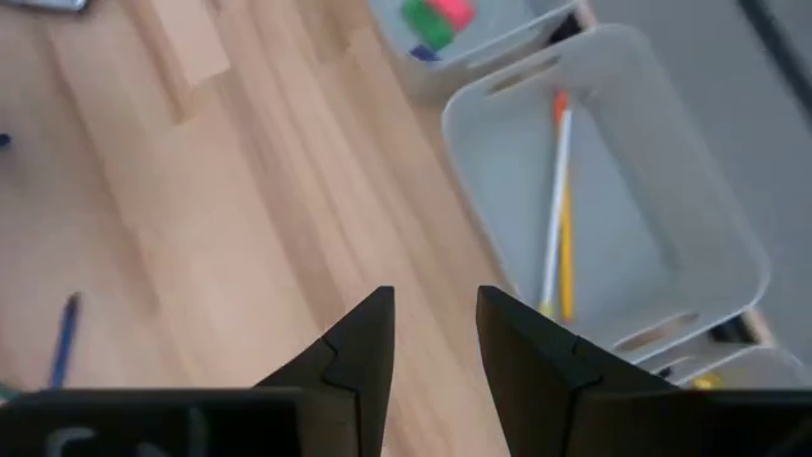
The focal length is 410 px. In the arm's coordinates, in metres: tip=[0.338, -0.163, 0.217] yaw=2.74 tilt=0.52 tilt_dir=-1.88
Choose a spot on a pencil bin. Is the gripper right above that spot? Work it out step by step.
Pencil bin: pixel (711, 229)
Going straight down, the gripper lands at: (429, 298)
Offset right in the image ≈ 0.184 m
Offset up in the image ≈ 0.047 m
Image right, in the arm's axes = (cos(yaw), sin(yaw)) = (cos(2.74), sin(2.74)) = (-0.920, 0.391)
Image up, in the arm's axes = (-sin(yaw), cos(yaw)) = (-0.391, -0.920)
Move = offset right · image right + offset up · image up = 0.184 · (-0.920, 0.391) + 0.047 · (-0.391, -0.920) = (-0.188, 0.029) m
Target = tip + move = (0.338, -0.163) + (-0.188, 0.029) = (0.150, -0.134) m
Distance to move = √((-0.188)² + 0.029²) = 0.190 m
Lined up (within 0.02 m)? 0.190 ≥ 0.02, so no
